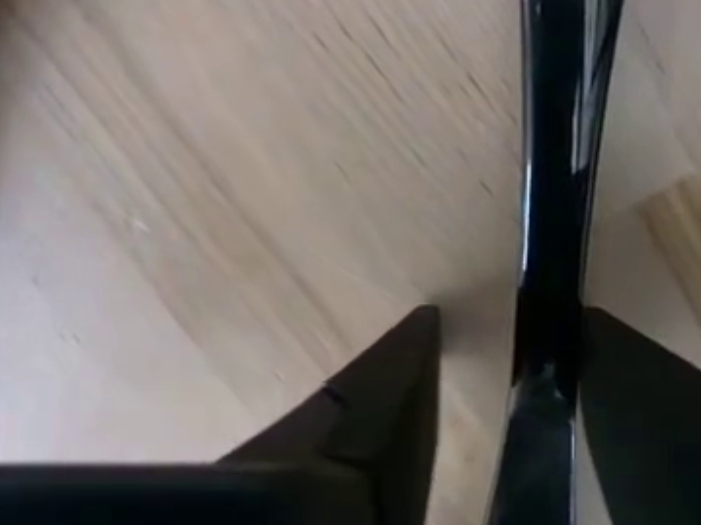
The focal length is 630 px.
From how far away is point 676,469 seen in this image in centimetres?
6.6

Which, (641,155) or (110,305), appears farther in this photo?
(110,305)

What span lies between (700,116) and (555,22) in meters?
0.029

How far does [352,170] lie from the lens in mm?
107

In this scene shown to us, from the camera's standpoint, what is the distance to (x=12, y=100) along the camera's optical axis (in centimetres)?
11.5

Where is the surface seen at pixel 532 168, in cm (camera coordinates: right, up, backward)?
(2.8, 1.5, -9.5)

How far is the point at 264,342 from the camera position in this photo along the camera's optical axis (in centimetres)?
12.1

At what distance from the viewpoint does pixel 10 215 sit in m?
0.122

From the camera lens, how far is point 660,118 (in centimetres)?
9.4

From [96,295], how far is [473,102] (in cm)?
7.6

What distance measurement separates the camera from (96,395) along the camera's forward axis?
131mm

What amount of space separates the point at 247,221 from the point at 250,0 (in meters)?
0.036

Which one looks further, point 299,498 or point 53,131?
point 53,131

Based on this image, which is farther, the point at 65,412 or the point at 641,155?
the point at 65,412

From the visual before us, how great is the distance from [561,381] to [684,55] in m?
0.057

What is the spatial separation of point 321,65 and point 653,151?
0.183 ft

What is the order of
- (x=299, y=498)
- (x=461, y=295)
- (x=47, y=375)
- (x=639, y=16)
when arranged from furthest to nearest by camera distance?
(x=47, y=375), (x=461, y=295), (x=639, y=16), (x=299, y=498)

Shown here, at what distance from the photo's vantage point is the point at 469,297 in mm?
110

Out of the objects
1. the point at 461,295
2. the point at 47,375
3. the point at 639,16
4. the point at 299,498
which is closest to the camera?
the point at 299,498

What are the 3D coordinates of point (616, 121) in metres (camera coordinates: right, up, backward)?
(0.043, 0.023, -0.096)

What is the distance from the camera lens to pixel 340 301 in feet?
0.378

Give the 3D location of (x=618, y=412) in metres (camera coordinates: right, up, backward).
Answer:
(0.037, -0.021, -0.084)

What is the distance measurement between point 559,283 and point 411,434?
0.130ft
